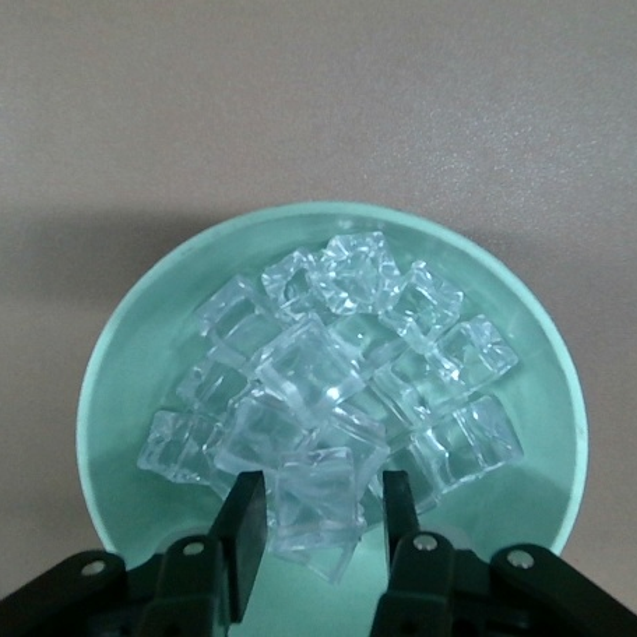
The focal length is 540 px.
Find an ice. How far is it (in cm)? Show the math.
Pixel: (425, 309)
Edge pixels: (400, 335), (443, 281)
Apparent size = sqrt((443 - 400)**2 + (335 - 281)**2) = 69 px
Physical size ~ 2.1 cm
Depth = focal length * physical size / apparent size = 540 * 2.1 / 69 = 16.4 cm
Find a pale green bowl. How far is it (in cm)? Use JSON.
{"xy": [527, 500], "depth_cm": 15.2}
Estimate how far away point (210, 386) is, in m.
0.17
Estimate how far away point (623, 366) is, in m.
0.19
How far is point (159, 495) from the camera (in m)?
0.16
